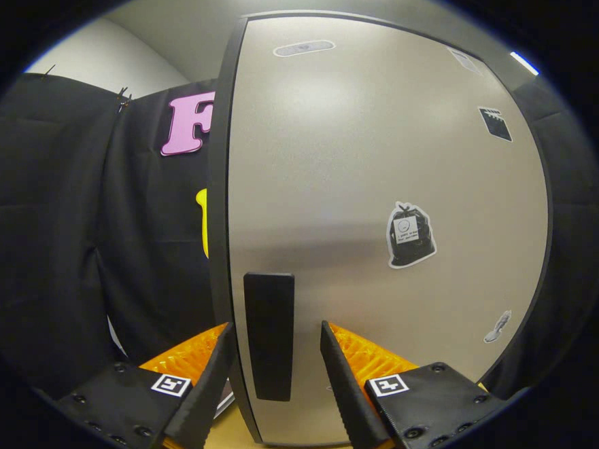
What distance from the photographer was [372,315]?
0.476 feet

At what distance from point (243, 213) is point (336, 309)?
10.3 centimetres

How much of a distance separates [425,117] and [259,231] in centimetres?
17.7

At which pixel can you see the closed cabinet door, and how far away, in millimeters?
(380, 189), 144 millimeters

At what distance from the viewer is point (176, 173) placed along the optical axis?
66.7 centimetres

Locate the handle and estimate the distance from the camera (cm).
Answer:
(268,345), 12.5 cm

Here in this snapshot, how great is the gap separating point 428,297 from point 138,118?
111.6 cm

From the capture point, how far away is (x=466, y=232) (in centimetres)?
14.2

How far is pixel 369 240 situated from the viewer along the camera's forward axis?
0.475 ft

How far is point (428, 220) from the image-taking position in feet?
0.468

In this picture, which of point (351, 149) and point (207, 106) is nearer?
point (351, 149)

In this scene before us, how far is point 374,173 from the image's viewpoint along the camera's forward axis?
0.472 ft

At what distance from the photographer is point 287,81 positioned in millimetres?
146

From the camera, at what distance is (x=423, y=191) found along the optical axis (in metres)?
0.143

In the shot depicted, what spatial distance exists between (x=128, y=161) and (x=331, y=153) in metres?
0.877

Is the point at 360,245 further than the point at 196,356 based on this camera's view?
Yes

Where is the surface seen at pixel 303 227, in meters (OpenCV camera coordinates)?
(0.003, 0.002, 0.146)

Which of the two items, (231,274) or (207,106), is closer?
(231,274)

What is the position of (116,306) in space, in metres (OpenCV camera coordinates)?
(-0.686, 0.346, 0.547)
